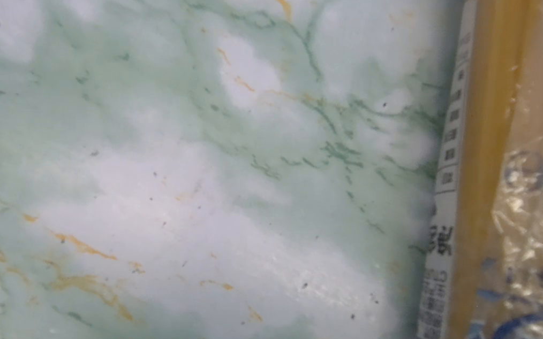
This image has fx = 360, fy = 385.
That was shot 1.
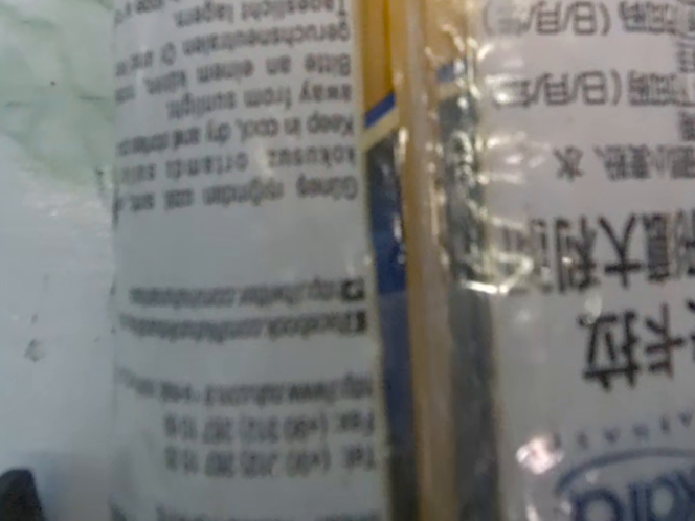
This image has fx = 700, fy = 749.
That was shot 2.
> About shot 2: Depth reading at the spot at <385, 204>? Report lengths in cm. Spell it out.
seven centimetres
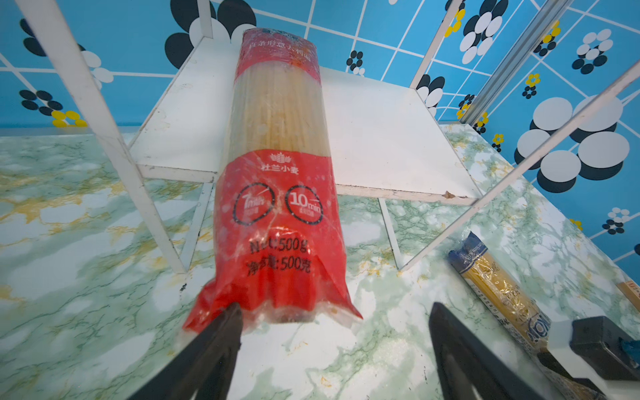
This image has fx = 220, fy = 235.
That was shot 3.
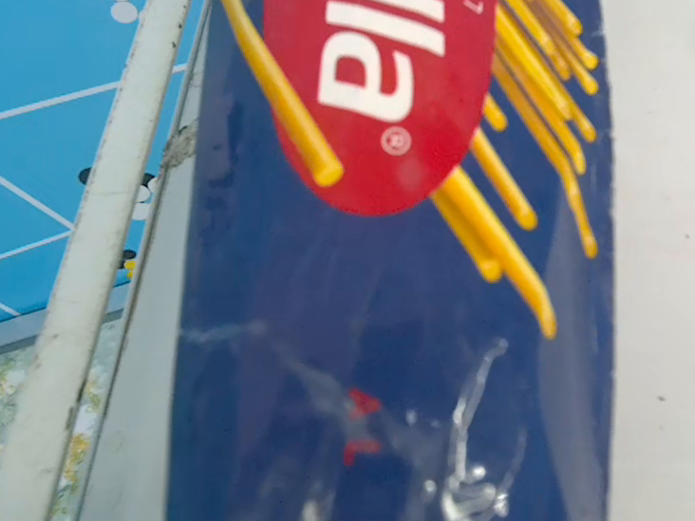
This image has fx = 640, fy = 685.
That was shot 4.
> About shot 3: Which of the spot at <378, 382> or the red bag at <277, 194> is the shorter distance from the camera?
the red bag at <277, 194>
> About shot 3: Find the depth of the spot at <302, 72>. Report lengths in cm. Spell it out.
twenty centimetres
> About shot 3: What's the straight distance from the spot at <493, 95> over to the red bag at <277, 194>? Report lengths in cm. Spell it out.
eighty-two centimetres
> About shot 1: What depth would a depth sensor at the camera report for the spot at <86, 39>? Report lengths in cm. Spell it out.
eleven centimetres
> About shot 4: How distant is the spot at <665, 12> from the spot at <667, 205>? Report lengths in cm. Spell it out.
five centimetres
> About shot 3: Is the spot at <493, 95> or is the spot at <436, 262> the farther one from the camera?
the spot at <493, 95>
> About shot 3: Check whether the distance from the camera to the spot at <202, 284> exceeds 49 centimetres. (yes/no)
no
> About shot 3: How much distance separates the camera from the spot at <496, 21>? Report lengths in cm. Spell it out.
fifty-three centimetres
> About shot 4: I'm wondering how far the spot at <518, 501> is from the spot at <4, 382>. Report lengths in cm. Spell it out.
fifty-seven centimetres
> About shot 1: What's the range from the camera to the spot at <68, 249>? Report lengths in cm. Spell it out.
ten centimetres
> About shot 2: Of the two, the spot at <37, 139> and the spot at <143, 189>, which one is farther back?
the spot at <37, 139>
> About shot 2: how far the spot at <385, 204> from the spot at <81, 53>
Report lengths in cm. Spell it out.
six centimetres
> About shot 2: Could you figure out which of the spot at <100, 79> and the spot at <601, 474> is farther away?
the spot at <100, 79>
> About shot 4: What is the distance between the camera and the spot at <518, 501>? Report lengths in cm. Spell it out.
six centimetres
